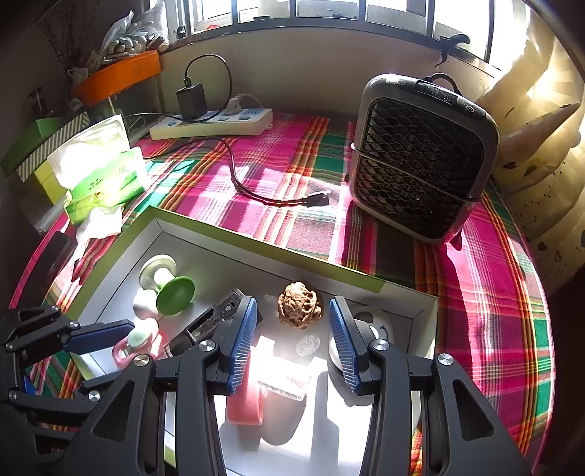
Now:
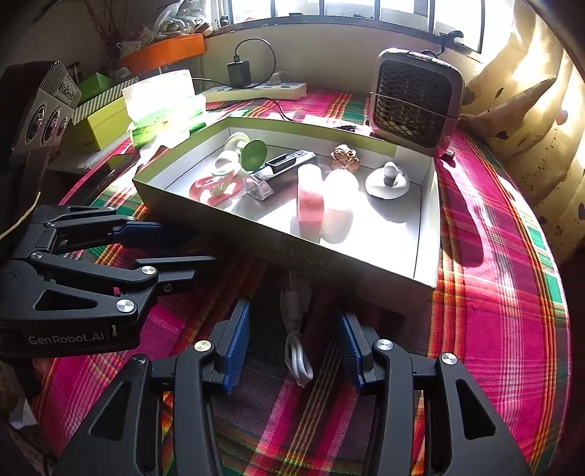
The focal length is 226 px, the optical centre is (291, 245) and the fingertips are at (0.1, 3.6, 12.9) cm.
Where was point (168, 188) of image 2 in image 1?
[99, 319]
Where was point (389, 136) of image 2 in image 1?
[377, 215]
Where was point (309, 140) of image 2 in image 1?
[254, 257]
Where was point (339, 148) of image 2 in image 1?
[291, 295]
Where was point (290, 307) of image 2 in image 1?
out of view
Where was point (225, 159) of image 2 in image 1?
[141, 307]
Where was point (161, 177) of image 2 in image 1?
[88, 310]
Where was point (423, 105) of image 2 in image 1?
[433, 178]
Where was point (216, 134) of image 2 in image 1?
[143, 230]
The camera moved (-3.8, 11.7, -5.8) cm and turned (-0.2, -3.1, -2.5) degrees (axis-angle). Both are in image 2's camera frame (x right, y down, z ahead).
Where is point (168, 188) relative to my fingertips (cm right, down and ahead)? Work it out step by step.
In image 1: (99, 319)
Lens distortion: too large to triangulate
Estimated depth ≈ 20.2 cm
Right of the camera ≈ -12.7 cm
Down from the camera ≈ -5.8 cm
Offset = (right, down, depth) − fingertips = (-12.7, -5.8, 20.2) − (0.1, 3.6, 12.9) = (-12.8, -9.4, 7.3) cm
Between the fingers? no
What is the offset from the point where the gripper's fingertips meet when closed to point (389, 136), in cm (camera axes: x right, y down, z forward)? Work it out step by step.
In image 1: (377, 215)
Lens distortion: too large to triangulate
Estimated depth ≈ 24.9 cm
Right of the camera ≈ 12.9 cm
Down from the camera ≈ -14.2 cm
Offset = (right, down, depth) − fingertips = (12.9, -14.2, 24.9) − (0.1, 3.6, 12.9) = (12.8, -17.8, 12.0) cm
Between the fingers? no
